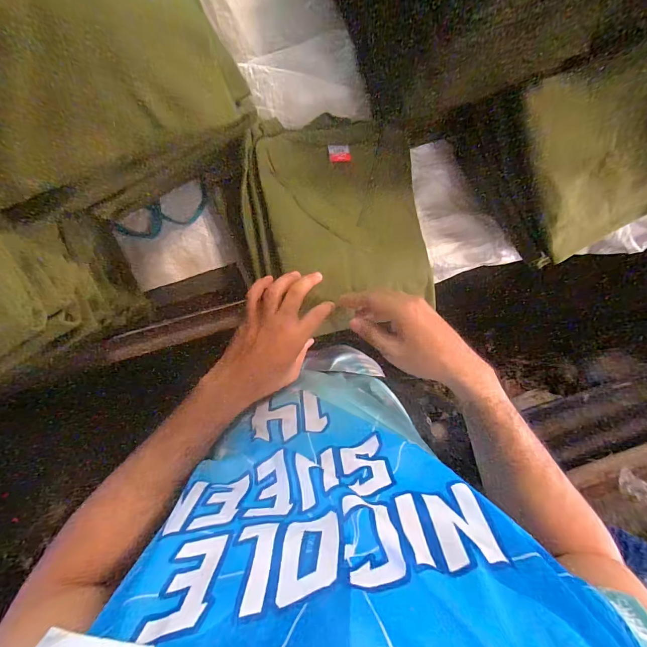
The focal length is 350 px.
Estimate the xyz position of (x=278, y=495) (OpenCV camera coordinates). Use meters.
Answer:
(-0.038, 0.145, 0.300)

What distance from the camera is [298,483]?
299 mm

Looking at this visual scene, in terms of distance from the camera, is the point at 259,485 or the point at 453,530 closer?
the point at 453,530

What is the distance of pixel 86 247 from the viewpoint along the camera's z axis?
17.11 inches

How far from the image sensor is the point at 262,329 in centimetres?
41.5

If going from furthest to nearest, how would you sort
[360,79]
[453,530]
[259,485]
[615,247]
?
[615,247]
[360,79]
[259,485]
[453,530]

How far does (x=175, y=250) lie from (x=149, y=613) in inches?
17.46

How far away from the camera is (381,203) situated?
511mm

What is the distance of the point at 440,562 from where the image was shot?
0.20 meters

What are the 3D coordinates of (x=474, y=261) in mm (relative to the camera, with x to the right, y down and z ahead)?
(246, -100, 577)

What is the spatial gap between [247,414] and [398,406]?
223mm

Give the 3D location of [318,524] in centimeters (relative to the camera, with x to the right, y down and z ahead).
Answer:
(-0.4, 14.5, 25.5)

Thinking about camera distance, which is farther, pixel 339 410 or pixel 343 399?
pixel 343 399

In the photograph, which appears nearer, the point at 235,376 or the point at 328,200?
the point at 235,376

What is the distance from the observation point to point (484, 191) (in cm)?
53.5

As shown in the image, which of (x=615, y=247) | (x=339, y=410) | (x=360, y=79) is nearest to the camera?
(x=339, y=410)

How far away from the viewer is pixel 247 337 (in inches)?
16.41

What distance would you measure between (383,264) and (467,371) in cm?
20.3

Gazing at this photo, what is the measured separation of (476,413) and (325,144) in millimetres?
394

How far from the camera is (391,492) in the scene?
0.27 m

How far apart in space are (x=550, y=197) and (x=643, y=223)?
267 mm

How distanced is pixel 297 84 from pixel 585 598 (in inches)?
24.74

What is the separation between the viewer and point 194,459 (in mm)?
377
